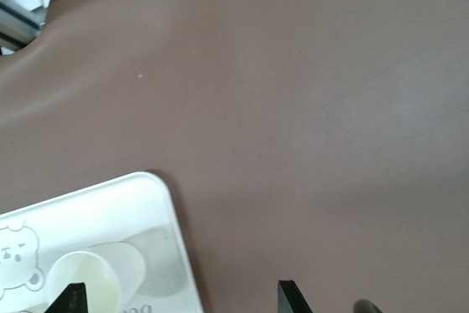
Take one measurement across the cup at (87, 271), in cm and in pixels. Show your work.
Physical size ≈ 7.2 cm
Endpoints: (65, 254), (126, 302)
Apparent size = sqrt((126 - 65)^2 + (302 - 254)^2) = 78 px
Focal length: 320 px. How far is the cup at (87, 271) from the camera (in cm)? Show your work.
Distance from the camera = focal length * physical size / apparent size = 320 * 7.2 / 78 = 29.5 cm
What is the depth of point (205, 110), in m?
0.350
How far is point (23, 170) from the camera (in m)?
0.402
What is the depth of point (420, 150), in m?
0.304
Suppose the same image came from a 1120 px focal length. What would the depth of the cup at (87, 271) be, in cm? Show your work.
Distance from the camera = focal length * physical size / apparent size = 1120 * 7.2 / 78 = 103.4 cm
